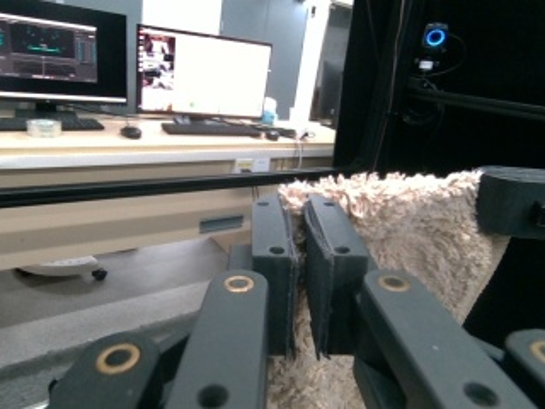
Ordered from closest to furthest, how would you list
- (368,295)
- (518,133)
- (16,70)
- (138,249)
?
(368,295)
(518,133)
(16,70)
(138,249)

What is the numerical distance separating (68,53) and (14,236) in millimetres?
710

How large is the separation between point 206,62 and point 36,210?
927mm

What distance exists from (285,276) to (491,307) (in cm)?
145.0

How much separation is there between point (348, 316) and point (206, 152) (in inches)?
53.32

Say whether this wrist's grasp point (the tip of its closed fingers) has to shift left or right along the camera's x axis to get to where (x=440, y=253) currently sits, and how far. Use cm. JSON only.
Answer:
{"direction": "right", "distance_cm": 6.7}

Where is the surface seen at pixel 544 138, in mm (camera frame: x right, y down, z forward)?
(799, -193, 1123)

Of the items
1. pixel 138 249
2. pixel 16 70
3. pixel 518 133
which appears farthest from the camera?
pixel 138 249

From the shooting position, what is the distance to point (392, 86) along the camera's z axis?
1.355 metres

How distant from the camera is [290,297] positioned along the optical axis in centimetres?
8.3

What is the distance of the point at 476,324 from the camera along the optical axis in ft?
4.378

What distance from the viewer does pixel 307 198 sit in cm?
11.9

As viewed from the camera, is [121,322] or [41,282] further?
[41,282]

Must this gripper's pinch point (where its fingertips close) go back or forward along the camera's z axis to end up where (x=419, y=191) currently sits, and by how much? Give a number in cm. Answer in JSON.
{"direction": "forward", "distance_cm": 3.4}

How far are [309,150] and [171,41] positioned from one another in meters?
0.749

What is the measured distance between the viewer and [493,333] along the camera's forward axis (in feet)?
4.210

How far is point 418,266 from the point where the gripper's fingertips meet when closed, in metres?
0.074

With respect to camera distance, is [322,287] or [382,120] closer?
[322,287]

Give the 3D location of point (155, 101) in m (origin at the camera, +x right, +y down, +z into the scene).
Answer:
(-0.507, -0.446, 1.575)

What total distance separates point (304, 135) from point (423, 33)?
660 mm

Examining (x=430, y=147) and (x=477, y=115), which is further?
(x=430, y=147)

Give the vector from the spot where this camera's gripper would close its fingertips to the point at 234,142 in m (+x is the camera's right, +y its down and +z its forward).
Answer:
(-0.167, -0.268, 1.433)

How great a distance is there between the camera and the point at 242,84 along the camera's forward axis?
1.755 metres

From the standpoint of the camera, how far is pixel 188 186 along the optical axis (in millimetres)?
1075

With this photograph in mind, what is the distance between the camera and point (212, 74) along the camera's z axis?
165.5 centimetres

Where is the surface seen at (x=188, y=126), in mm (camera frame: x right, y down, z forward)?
(-366, -334, 1581)

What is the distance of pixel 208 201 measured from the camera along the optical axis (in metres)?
1.532
